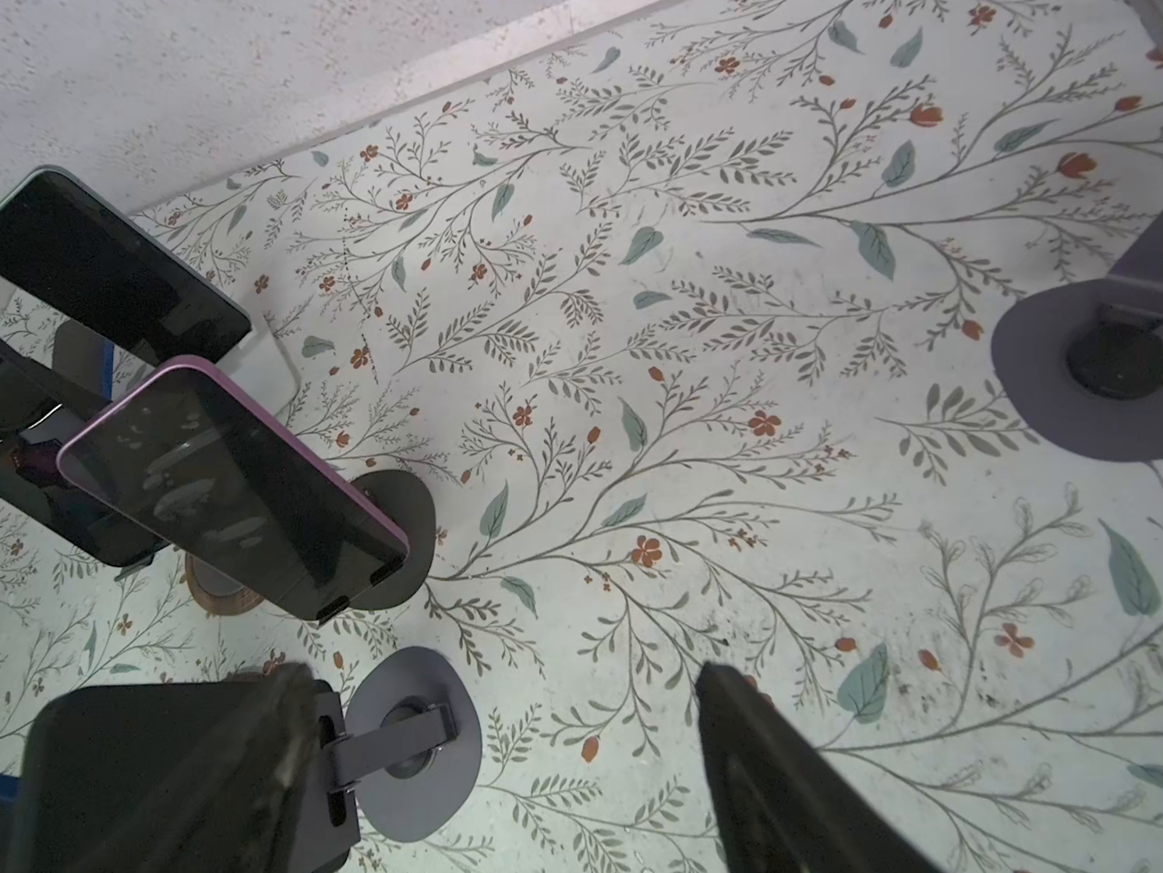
If you read the photo like a line of English text, does the edge-on black phone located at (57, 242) come after or before the middle? Format: JSON

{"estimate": "before"}

If this photo were rotated 90 degrees counterclockwise, would the edge-on black phone end up nearer the bottom or top? Format: JSON

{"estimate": "bottom"}

